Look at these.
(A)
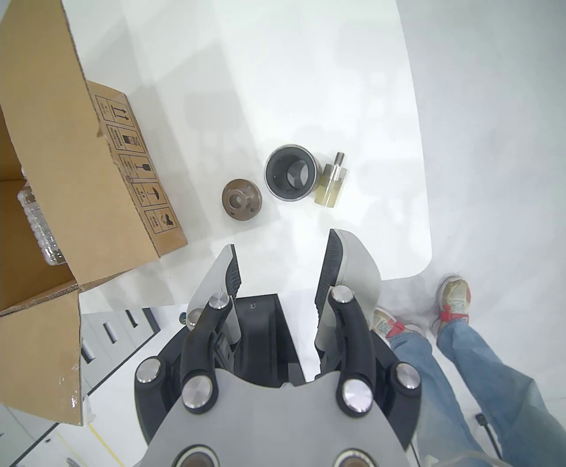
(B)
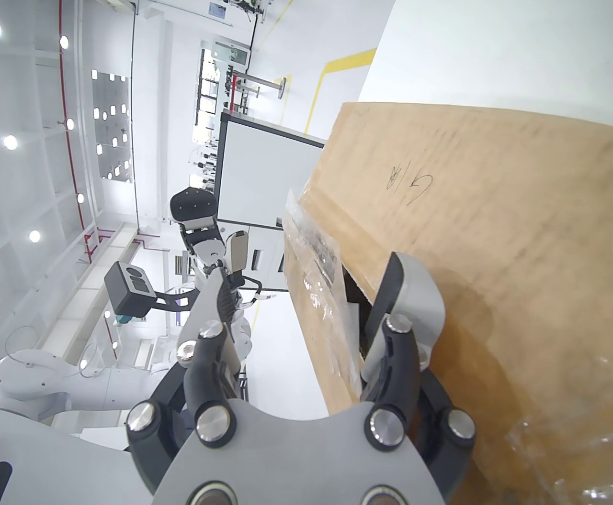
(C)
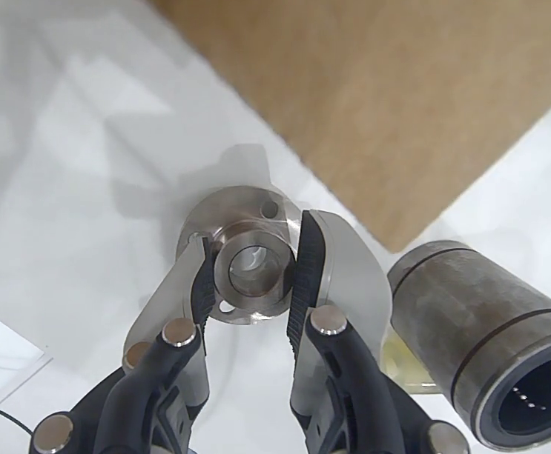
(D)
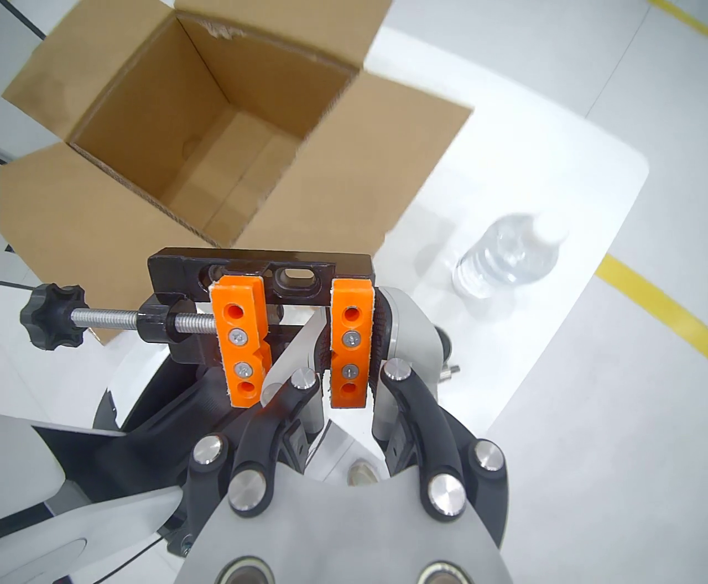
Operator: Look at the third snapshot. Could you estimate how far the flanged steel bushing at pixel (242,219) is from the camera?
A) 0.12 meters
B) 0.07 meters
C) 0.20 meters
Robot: A
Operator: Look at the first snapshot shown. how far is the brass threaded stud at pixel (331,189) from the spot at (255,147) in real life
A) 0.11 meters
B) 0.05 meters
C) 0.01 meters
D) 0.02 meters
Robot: A
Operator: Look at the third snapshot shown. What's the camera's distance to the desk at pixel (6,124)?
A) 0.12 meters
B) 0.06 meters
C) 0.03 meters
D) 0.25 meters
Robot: A
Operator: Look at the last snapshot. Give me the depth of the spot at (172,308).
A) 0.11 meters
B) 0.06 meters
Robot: A
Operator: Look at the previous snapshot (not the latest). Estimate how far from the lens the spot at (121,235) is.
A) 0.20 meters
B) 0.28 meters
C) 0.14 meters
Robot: C
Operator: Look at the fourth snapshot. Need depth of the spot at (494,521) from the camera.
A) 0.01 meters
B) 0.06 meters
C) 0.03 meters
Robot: B
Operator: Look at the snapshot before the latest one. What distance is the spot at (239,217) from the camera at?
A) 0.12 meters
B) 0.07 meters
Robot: A
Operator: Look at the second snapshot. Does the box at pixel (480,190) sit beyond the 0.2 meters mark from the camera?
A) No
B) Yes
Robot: A
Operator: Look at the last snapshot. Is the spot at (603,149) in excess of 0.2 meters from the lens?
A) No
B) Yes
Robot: B
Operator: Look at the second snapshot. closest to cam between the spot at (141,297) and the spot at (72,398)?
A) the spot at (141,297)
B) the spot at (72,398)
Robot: A
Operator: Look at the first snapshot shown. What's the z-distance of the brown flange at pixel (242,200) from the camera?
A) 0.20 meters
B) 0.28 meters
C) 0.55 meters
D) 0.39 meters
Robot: B
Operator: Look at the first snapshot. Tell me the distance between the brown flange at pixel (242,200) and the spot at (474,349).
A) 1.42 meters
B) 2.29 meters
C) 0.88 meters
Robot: C
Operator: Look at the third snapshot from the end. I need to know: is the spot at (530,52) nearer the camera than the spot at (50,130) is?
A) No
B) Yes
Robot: B
